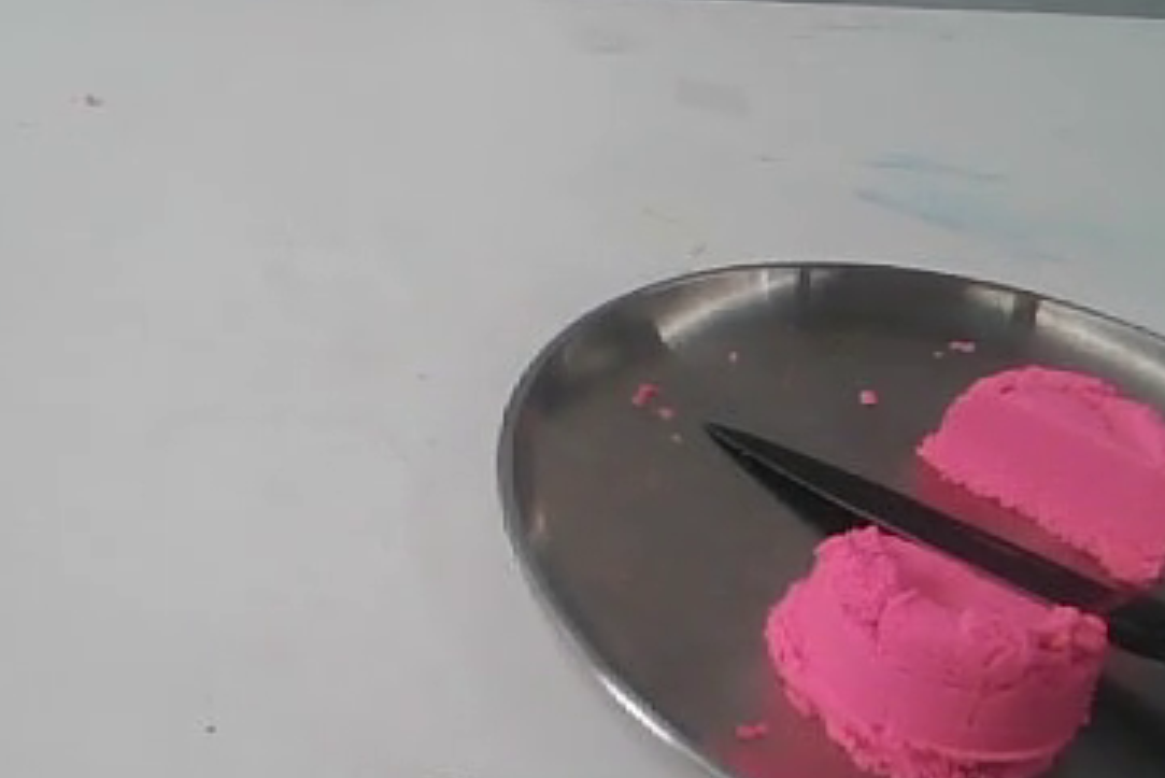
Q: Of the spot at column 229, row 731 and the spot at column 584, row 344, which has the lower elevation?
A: The spot at column 229, row 731.
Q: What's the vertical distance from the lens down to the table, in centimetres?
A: 25.5 cm.
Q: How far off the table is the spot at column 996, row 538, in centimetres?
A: 1.8 cm.
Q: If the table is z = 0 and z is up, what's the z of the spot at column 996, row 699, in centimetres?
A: 3.0 cm.
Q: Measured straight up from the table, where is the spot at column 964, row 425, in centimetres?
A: 2.5 cm.
